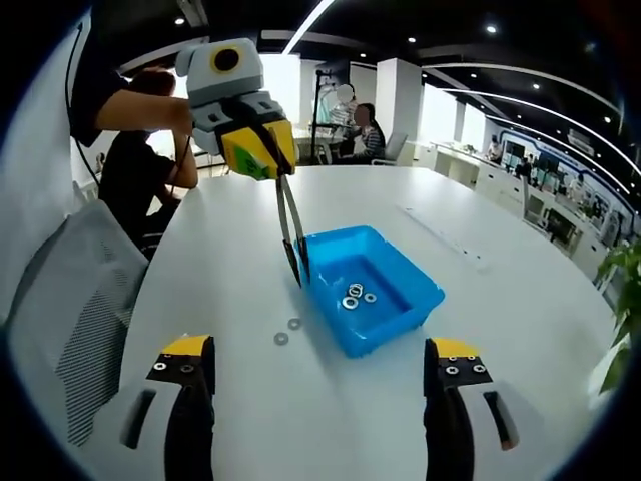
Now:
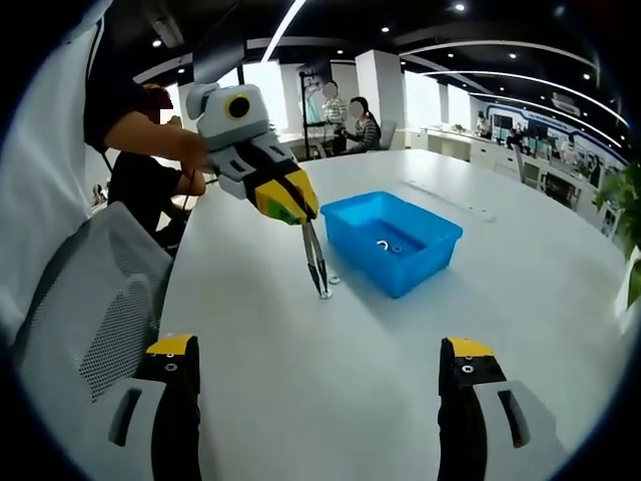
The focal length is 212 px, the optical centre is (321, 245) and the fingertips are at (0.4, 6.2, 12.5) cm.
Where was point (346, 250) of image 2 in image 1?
[314, 287]
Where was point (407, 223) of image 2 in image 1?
[388, 269]
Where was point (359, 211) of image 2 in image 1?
[339, 246]
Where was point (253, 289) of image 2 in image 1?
[216, 315]
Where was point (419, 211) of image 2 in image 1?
[403, 261]
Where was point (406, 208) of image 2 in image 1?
[390, 253]
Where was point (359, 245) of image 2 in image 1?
[327, 291]
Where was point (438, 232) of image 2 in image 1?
[417, 293]
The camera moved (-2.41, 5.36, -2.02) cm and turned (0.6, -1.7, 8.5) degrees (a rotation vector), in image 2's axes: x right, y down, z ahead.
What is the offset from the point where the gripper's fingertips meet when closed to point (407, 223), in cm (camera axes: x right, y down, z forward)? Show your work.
In image 1: (388, 269)
Lens distortion: small
With the camera's turn undone = (388, 269) rotated by (-0.6, 1.7, -8.5) degrees = (398, 261)
Parallax in y = 261 - 223 = 38 px
Pixels from centre = 261 - 245 = 16 px
Depth = (focal length * move down - pixels from centre * move ahead) / parallax = (212 * 5.36 - 16 * (-2.02)) / 38 = (1136.32 - (-32.32)) / 38 = 1168.64 / 38 = 30.8 cm
Right of the camera ≈ 13.2 cm
Down from the camera ≈ -3.3 cm
From the fingertips = (right, down, depth) - fingertips = (13.2, -3.3, 30.8) - (0.4, 6.2, 12.5) = (12.8, -9.5, 18.3) cm
Between the fingers? no
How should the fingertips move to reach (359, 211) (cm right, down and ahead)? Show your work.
In image 1: (339, 246)
Lens distortion: small
With the camera's turn undone = (339, 246) rotated by (-0.6, 1.7, -8.5) degrees = (345, 245)
Parallax in y = 245 - 211 = 34 px
Pixels from centre = 245 - 245 = 0 px
Depth = (focal length * move down - pixels from centre * move ahead) / parallax = (212 * 5.36 - 0 * (-2.02)) / 34 = (1136.32 - 0) / 34 = 1136.32 / 34 = 33.4 cm
Right of the camera = (x - centre x) * depth / focal length = (359 - 321) * 33.4 / 212 = 6.0 cm
Down from the camera = (y - centre y) * depth / focal length = (211 - 245) * 33.4 / 212 = -5.4 cm
From the fingertips = (right, down, depth) - fingertips = (6.0, -5.4, 33.4) - (0.4, 6.2, 12.5) = (5.6, -11.6, 20.9) cm
Between the fingers? no
